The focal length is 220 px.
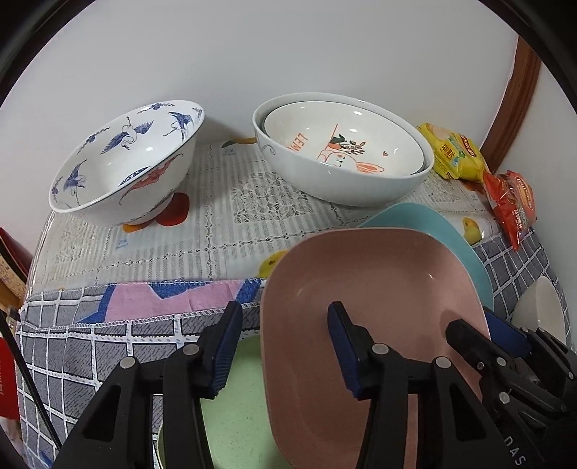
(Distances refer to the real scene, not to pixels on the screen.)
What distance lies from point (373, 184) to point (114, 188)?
0.930 feet

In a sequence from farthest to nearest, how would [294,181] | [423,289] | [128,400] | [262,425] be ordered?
[294,181] > [423,289] > [262,425] > [128,400]

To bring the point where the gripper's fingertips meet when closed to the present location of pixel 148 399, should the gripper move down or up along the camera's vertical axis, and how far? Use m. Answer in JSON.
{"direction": "down", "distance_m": 0.019}

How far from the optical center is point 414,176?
0.151 metres

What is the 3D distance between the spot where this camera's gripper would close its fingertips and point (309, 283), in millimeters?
22

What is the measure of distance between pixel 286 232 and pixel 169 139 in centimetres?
18.7

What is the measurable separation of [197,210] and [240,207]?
0.045 meters

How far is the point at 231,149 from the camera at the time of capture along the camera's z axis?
270mm

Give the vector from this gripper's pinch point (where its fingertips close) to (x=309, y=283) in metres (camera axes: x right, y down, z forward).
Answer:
(0.015, -0.015, 0.003)

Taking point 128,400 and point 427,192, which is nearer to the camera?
point 128,400

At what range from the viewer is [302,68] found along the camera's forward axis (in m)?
0.221

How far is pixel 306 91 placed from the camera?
9.91 inches

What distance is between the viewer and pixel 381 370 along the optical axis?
65mm

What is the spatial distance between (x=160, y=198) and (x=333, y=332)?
0.169 m

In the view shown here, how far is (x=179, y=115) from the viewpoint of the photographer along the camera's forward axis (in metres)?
0.200

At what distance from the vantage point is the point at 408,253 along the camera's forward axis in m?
0.141

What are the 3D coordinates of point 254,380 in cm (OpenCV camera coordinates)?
(-2.0, 8.2, 12.3)

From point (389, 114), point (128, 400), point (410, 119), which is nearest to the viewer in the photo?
point (128, 400)

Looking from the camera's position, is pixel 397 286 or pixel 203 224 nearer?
pixel 397 286

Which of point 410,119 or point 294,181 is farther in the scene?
point 410,119

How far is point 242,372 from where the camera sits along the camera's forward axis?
0.123 metres

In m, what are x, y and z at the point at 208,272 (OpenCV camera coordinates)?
(-0.062, 0.017, 0.173)

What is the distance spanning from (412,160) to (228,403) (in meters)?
0.284

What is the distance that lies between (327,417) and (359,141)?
1.000ft

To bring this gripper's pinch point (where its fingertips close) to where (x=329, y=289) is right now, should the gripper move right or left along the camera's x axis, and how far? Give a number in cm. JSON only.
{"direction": "right", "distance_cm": 2.8}

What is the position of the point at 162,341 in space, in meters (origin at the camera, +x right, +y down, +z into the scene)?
(-0.085, 0.063, 0.128)

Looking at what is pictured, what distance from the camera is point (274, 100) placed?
22.5 cm
